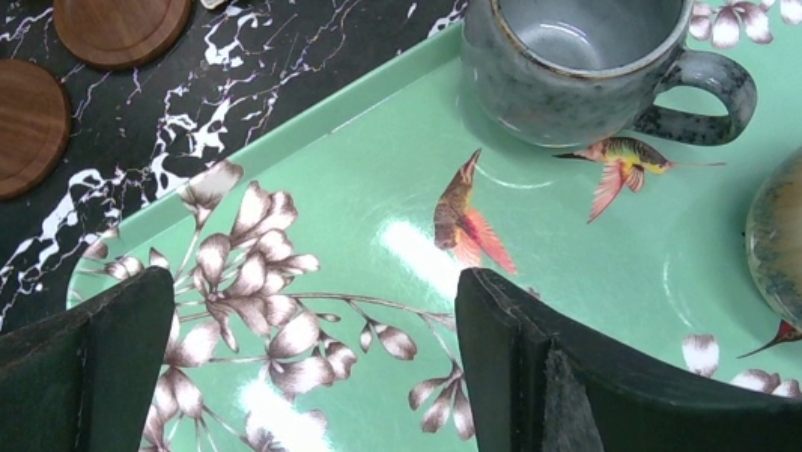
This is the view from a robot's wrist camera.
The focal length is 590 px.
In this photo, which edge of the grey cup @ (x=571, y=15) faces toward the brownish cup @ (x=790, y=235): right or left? right
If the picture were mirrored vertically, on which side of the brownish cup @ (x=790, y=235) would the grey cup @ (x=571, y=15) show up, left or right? left
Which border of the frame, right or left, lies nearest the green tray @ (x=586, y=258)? right
